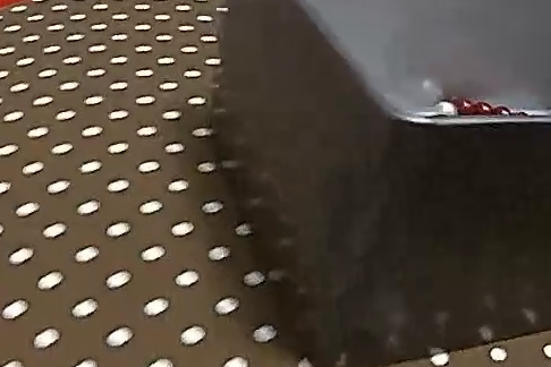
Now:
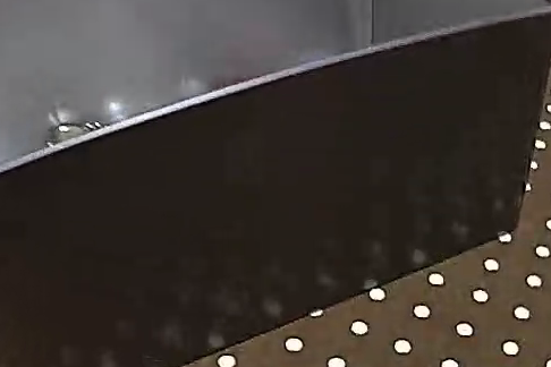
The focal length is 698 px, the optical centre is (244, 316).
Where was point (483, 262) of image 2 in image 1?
out of view
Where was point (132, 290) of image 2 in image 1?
[487, 268]
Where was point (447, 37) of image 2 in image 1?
out of view
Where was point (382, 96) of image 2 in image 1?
out of view
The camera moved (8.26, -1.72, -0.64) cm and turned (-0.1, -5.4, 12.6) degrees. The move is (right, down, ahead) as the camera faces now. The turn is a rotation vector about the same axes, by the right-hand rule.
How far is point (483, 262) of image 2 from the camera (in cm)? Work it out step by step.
Match in image 1: out of view, so can't triangulate
Estimated depth ≈ 17.7 cm
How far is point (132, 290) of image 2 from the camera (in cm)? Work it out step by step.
Match in image 1: (487, 268)
Lens distortion: too large to triangulate
Estimated depth ≈ 14.0 cm
